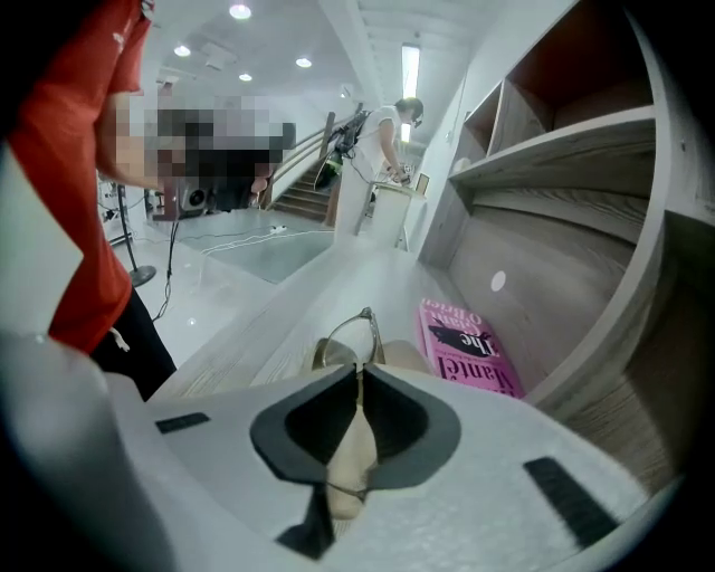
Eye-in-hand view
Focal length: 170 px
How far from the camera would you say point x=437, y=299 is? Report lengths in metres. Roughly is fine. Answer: 0.43 m
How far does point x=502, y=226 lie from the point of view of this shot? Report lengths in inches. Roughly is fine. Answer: 13 in
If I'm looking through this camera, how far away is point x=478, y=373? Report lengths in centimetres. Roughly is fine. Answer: 19 cm
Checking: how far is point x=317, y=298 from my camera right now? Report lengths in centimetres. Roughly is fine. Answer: 32 cm
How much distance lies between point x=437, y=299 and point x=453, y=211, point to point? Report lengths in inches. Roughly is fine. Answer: 14 in
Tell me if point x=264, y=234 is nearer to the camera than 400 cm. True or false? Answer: True
